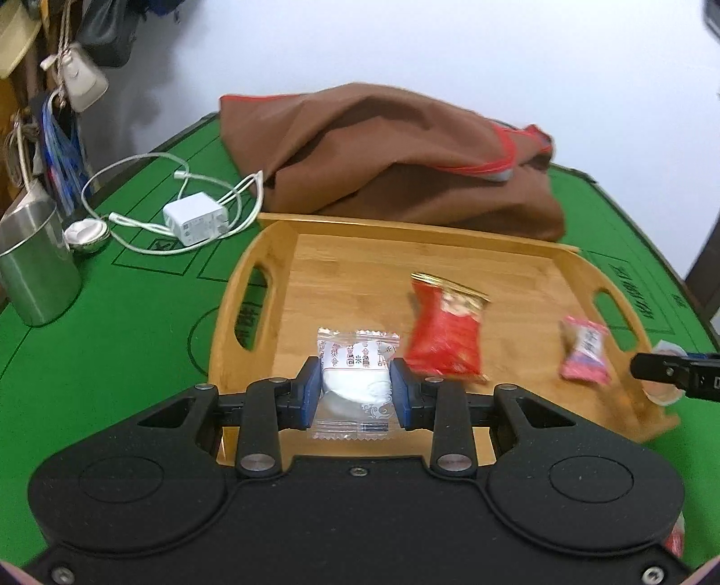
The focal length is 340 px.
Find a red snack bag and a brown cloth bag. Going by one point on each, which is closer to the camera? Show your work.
Red snack bag: pixel (446, 334), depth ≈ 21.3 cm
Brown cloth bag: pixel (366, 151), depth ≈ 29.8 cm
Compare the depths: 21.3 < 29.8
Closer: red snack bag
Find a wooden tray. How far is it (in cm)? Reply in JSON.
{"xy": [336, 273], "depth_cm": 29.7}
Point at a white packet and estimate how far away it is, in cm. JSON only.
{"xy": [356, 407], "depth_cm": 14.1}
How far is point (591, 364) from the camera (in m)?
0.219
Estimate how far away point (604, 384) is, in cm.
22.6
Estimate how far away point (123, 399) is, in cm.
18.6
